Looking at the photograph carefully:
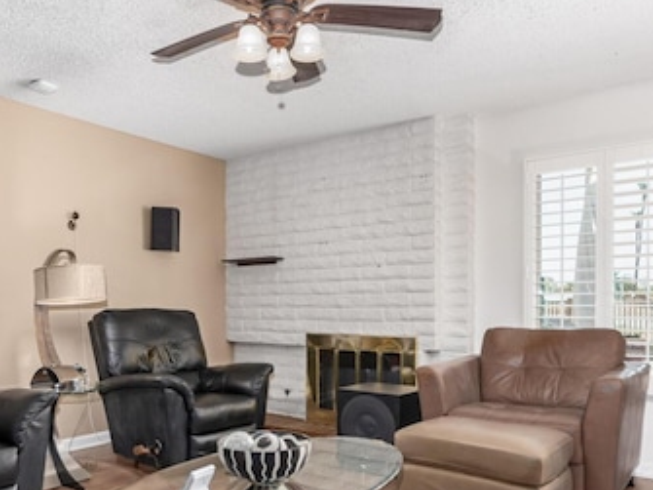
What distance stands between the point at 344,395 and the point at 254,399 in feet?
1.90

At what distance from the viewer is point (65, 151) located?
4.03m

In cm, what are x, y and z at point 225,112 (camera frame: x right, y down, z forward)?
(-72, -90, 415)

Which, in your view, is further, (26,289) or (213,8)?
(26,289)

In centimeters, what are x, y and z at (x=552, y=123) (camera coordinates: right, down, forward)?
(145, -77, 424)

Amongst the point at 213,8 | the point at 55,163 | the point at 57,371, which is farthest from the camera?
the point at 55,163

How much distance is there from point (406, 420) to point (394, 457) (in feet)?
4.37

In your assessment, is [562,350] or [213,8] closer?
[213,8]

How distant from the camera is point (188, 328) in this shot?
4167 millimetres

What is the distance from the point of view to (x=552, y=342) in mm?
3546

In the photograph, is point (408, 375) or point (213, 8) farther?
point (408, 375)

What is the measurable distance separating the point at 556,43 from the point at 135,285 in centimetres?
316

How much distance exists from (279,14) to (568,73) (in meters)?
2.23

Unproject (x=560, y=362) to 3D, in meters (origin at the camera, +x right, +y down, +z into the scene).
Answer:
(1.29, 0.67, 3.48)

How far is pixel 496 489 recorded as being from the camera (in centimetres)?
252

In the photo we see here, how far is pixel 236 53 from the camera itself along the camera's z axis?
2.17 m

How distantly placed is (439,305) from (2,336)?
300cm

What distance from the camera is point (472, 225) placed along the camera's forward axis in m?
4.38

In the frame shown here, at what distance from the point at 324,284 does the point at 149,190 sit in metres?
1.61

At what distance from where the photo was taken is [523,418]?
3.03 m

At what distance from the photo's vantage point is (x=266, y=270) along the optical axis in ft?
17.0

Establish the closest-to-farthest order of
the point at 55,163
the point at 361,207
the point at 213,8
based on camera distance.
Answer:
the point at 213,8, the point at 55,163, the point at 361,207

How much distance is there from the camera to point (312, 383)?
15.9ft
